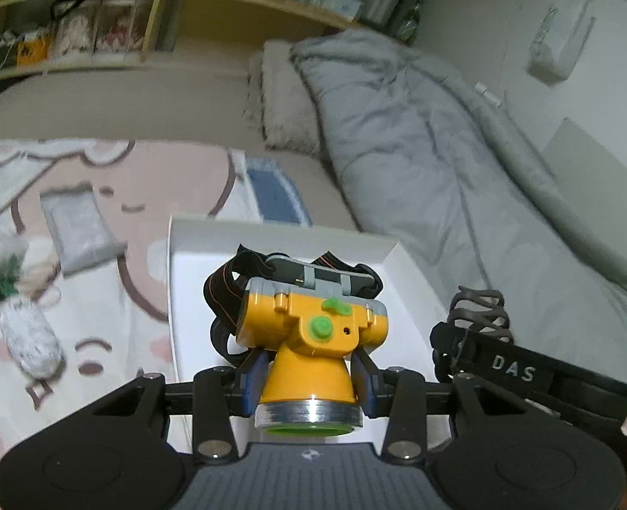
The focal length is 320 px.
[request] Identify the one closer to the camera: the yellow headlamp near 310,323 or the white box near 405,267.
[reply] The yellow headlamp is the nearer one.
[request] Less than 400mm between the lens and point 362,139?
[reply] nope
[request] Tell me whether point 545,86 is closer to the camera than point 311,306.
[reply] nope
